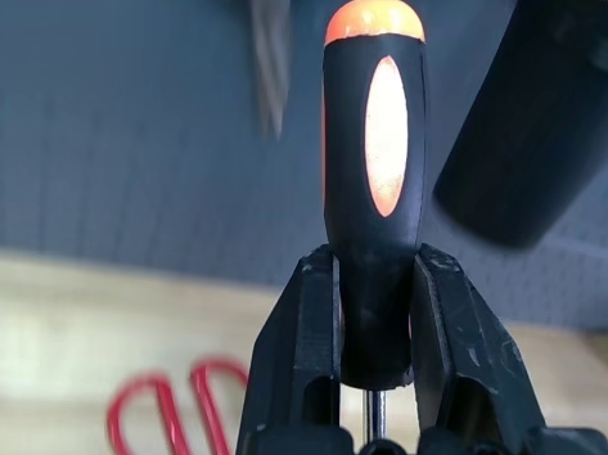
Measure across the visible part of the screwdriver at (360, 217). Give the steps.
True span ≈ 2.1 cm
Edge pixels: (324, 217), (419, 217)
Apparent span = 419 - 324 = 95 px
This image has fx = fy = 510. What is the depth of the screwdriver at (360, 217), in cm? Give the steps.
Depth = focal length · true span / apparent span = 510 · 2.1 / 95 = 11.3 cm
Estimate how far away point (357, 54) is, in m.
0.10
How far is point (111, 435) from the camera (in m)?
0.31
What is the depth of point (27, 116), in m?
0.28
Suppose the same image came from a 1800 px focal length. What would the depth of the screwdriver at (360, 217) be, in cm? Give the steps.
Depth = focal length · true span / apparent span = 1800 · 2.1 / 95 = 39.8 cm
